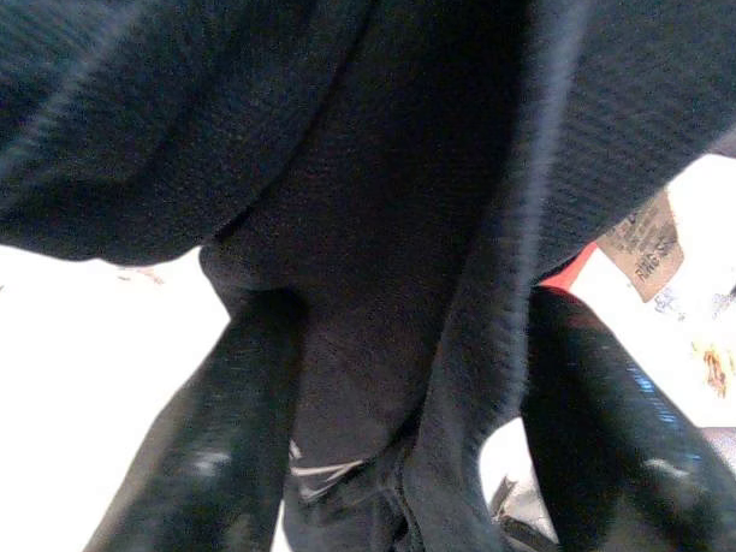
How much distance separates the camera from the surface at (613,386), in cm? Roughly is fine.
Roughly 6 cm.
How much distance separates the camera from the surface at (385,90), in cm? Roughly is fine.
Roughly 7 cm.
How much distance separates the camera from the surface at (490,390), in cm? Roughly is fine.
Roughly 6 cm.
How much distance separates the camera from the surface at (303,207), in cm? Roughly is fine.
Roughly 8 cm.
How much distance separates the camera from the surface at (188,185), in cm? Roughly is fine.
Roughly 7 cm.
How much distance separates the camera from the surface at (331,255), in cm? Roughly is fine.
Roughly 9 cm.
